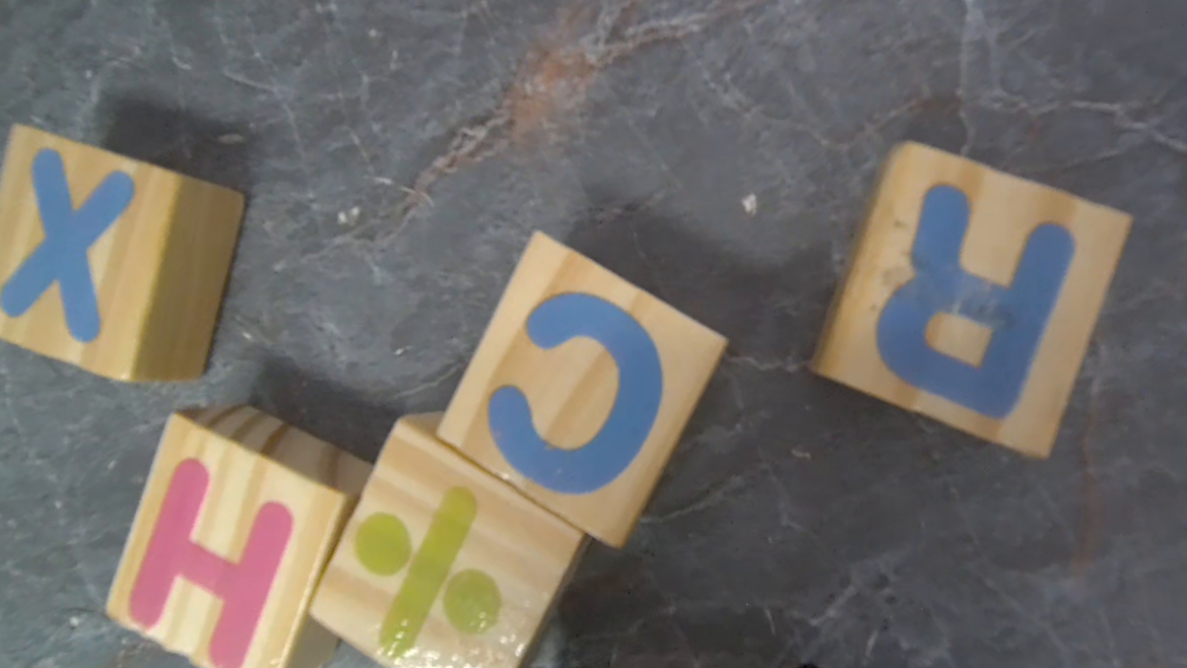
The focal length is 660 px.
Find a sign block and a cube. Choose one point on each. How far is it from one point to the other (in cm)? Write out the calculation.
Sign block: at (450, 567), depth ~ 9.2 cm
Cube: at (247, 501), depth ~ 9.4 cm
Gap across the image ~ 3.1 cm
Depth gap = 9.4 - 9.2 = 0.2 cm
Total distance = sqrt(gap across the image**2 + depth gap**2) = sqrt(3.1**2 + 0.2**2) = 3.1 cm
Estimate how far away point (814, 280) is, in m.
0.10
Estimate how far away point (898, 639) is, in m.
0.10
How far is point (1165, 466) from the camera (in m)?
0.09
